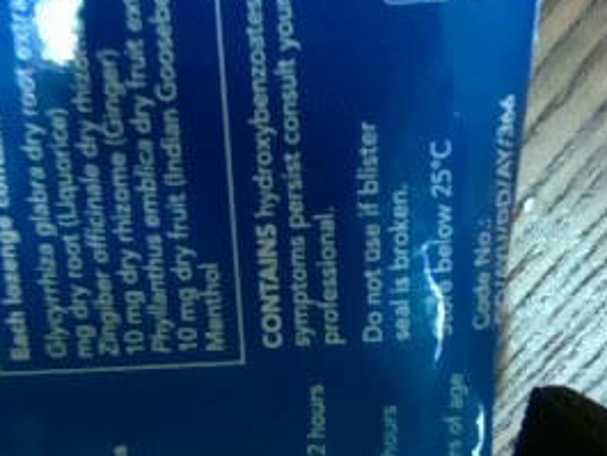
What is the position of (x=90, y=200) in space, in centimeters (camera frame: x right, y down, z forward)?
(-1.9, -0.2, 6.5)

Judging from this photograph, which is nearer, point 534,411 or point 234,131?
point 234,131

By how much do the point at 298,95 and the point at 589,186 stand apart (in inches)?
2.21

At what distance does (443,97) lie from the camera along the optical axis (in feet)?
0.220

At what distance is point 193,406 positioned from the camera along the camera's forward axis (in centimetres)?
7.3

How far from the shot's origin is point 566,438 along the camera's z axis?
0.308 ft

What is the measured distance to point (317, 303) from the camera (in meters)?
0.071

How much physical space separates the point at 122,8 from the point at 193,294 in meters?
0.027

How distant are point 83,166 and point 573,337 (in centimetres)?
7.8

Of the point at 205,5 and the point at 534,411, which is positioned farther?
the point at 534,411

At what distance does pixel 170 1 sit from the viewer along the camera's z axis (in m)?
0.062

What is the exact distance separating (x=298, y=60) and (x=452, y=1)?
0.045ft

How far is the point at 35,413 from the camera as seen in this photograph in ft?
0.232

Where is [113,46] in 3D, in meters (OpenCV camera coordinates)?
(-0.016, -0.016, 0.062)

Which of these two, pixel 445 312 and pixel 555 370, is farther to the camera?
pixel 555 370

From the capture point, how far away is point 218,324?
70 millimetres

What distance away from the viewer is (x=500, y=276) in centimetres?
7.4

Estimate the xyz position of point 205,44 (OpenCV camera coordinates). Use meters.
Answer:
(-0.008, -0.016, 0.063)

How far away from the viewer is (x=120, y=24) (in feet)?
0.202

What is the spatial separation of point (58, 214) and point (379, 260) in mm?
29
